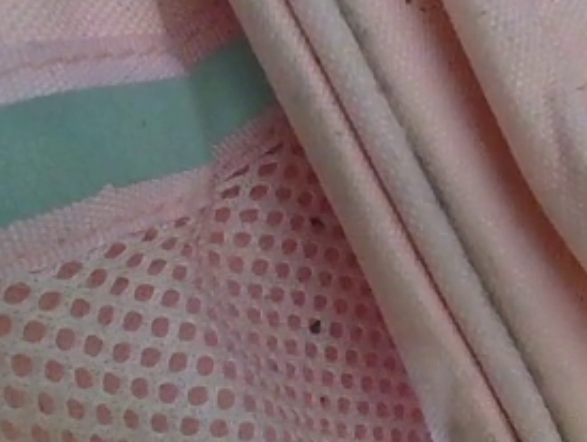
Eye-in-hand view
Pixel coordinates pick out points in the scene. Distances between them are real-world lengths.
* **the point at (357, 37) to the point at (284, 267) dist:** 0.027 meters
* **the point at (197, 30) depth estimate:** 0.099 meters
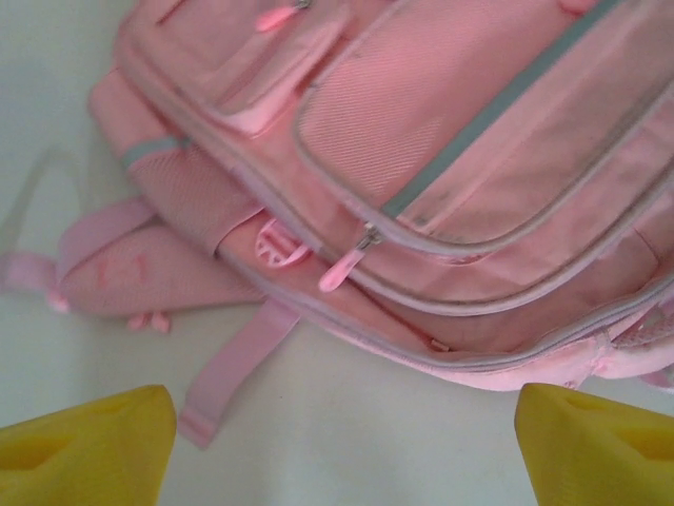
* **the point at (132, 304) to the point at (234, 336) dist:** 0.073 meters
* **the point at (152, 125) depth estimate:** 0.288 meters
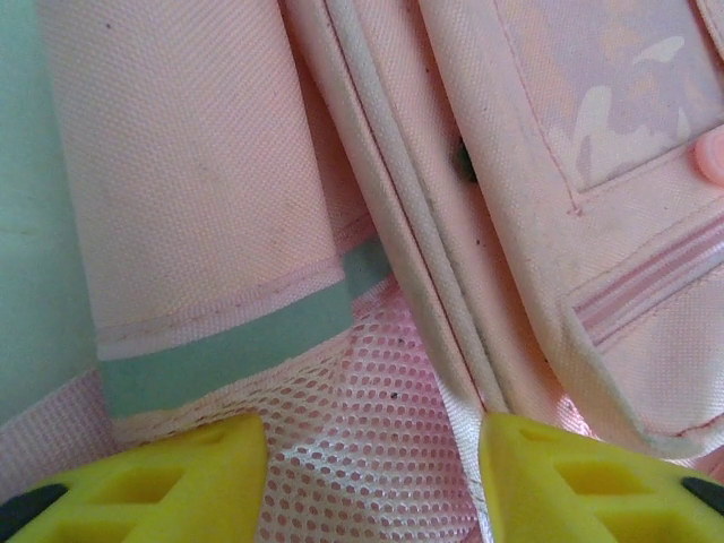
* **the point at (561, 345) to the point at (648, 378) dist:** 0.025 meters
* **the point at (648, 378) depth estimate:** 0.102 meters
